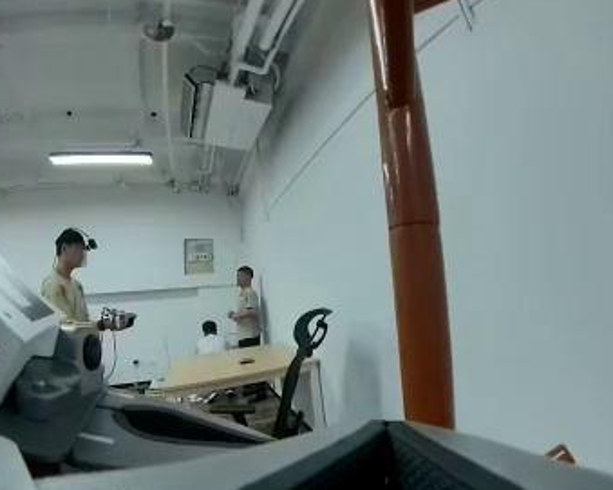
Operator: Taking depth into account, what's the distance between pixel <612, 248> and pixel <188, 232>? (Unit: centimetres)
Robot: 461.0
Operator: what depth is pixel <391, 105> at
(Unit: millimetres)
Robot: 157
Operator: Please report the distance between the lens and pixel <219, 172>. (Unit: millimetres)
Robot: 4147
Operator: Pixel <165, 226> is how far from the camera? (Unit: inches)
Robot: 163.3
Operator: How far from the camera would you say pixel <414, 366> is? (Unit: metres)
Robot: 0.132
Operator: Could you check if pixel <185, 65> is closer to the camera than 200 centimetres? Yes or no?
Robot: no
